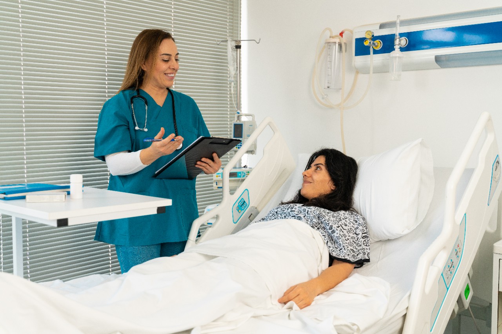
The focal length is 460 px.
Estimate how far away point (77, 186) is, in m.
1.65
